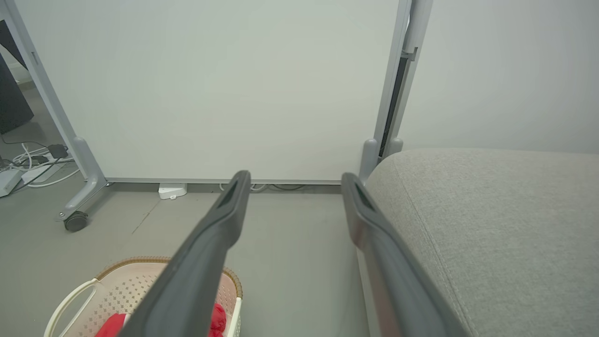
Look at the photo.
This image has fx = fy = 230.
Q: how far away is the basket at (116,285) from the camera in this shot
A. 0.435 m
B. 0.135 m
C. 0.075 m
D. 0.242 m
A: A. 0.435 m
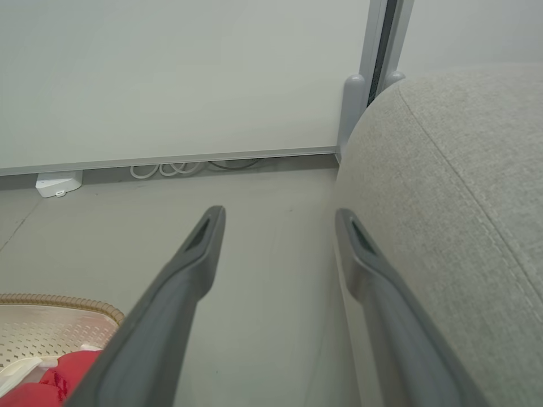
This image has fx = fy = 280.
Q: how far away is the white box at (57,184) from the camera in this shot
A. 0.657 m
B. 1.360 m
A: A. 0.657 m
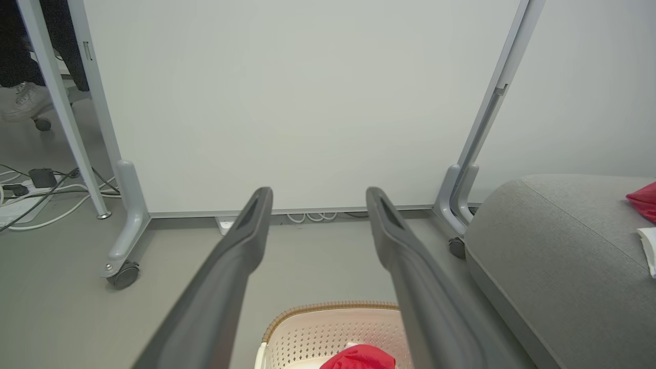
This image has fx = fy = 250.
Q: how far away is point (223,261) from the camera in this shot
A. 0.071 m
B. 0.045 m
A: A. 0.071 m
